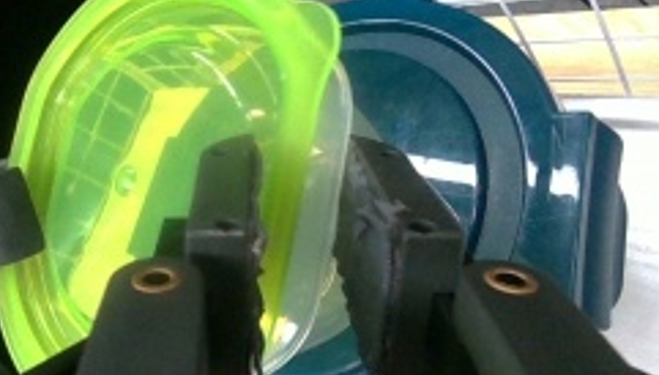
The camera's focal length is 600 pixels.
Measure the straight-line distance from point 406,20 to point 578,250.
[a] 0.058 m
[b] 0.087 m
b
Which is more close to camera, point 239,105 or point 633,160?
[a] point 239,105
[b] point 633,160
a
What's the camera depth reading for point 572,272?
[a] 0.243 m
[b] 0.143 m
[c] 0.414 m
b
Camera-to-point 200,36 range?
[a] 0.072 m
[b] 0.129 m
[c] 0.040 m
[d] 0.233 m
b
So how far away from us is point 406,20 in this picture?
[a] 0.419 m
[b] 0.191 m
b
